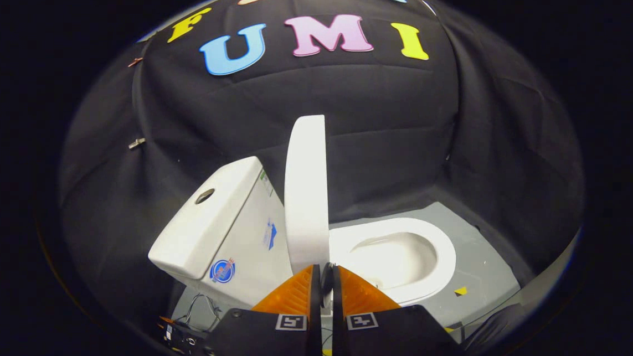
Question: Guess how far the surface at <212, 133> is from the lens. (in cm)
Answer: 74.1

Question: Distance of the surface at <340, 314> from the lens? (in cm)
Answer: 6.4

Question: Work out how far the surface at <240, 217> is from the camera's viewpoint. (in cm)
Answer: 29.3

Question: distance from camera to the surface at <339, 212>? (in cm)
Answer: 107.3

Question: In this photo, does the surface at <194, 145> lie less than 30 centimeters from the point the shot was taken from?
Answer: nope

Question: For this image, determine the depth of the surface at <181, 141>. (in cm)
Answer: 73.5

